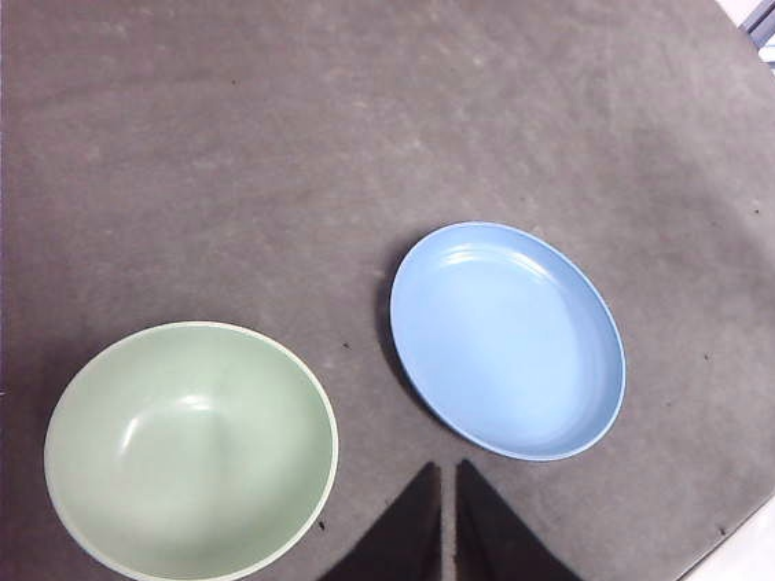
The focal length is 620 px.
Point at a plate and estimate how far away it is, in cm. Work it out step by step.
Position in the image: (507, 338)
Opposite edges: (411, 247), (601, 436)
Size in pixels = √((601 − 411)² + (436 − 247)²) = 268 px
Real size ≈ 20.0 cm
Distance = focal length × real size / size in pixels = 620 × 20.0 / 268 = 46.3 cm
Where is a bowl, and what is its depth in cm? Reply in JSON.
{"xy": [190, 449], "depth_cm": 36.2}
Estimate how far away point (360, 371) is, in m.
0.431
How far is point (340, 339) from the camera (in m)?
0.435
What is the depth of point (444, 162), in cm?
56.3
